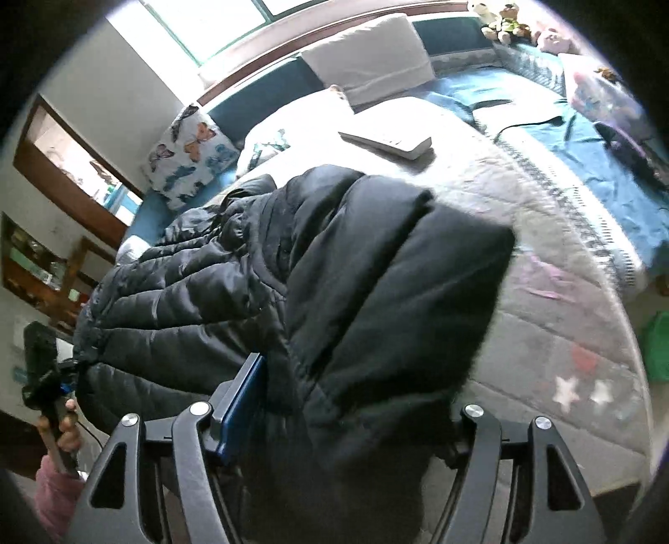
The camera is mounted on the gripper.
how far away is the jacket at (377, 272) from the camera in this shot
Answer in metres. approximately 0.094 m
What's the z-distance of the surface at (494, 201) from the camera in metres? approximately 0.174 m
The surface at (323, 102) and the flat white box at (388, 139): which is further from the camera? the surface at (323, 102)
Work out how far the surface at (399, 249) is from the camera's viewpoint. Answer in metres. approximately 0.092 m
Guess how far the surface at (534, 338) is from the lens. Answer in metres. approximately 0.120 m
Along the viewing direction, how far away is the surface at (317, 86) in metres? approximately 1.079 m
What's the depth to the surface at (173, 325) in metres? approximately 0.159 m
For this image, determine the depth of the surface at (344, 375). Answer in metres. approximately 0.092 m
